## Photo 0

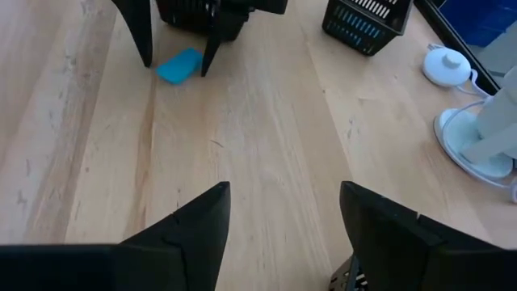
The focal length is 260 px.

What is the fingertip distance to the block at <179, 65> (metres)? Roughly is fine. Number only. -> 0.21
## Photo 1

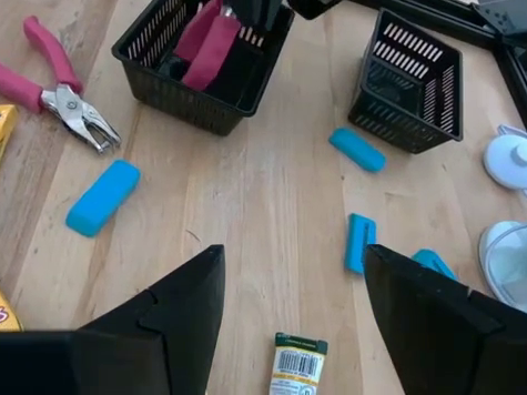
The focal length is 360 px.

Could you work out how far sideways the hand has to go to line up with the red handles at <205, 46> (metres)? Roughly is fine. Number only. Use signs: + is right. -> -0.05
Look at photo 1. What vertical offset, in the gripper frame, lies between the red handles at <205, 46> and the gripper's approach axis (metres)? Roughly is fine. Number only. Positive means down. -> -0.07
